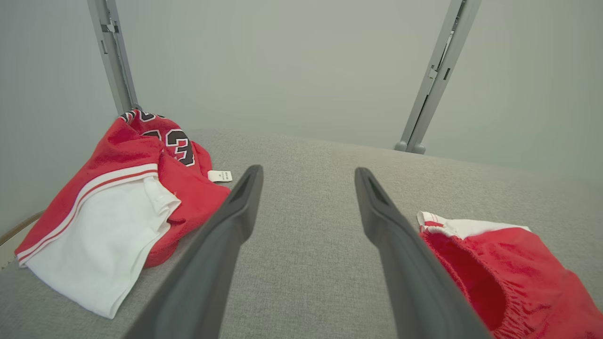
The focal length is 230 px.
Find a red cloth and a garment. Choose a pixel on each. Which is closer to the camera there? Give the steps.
Red cloth: at (145, 140), depth: about 26.4 cm
Garment: at (141, 196), depth: about 23.6 cm
Comparison: 23.6 < 26.4
Closer: garment
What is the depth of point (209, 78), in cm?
75.6
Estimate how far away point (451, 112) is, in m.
0.74
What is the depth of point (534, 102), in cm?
69.0
